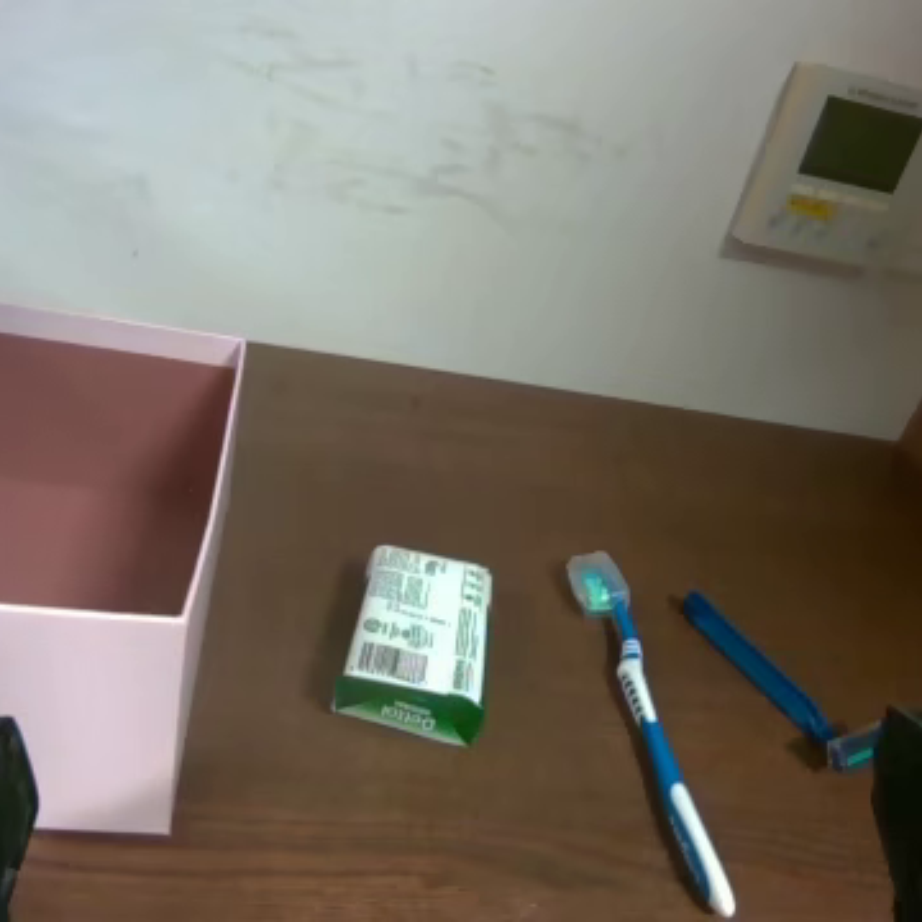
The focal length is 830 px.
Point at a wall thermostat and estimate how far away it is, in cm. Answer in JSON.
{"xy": [851, 165], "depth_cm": 58.9}
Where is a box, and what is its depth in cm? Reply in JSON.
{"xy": [88, 572], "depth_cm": 36.1}
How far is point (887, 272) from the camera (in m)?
0.642
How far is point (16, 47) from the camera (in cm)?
50.2
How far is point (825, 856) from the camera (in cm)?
31.5
